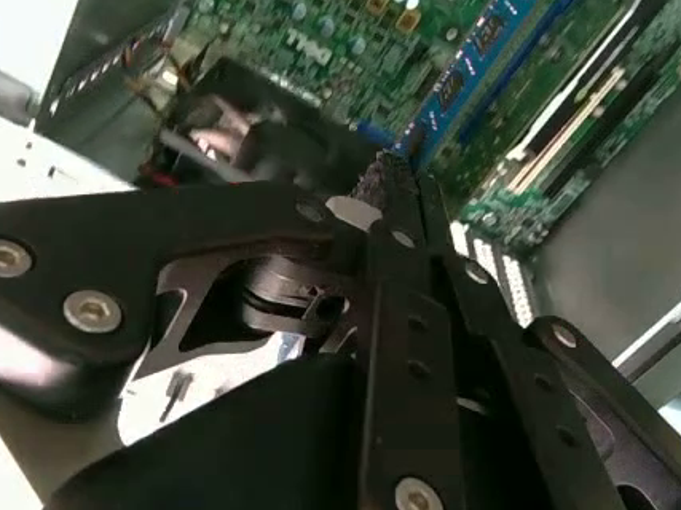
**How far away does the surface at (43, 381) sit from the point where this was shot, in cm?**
7.2 cm.

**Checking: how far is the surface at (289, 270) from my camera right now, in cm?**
11.2 cm.

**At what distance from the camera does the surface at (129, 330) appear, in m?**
0.077 m.

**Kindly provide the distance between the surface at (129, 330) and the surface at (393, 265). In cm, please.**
5.2 cm.

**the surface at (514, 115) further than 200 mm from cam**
Yes.

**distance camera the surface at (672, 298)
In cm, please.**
24.3 cm.

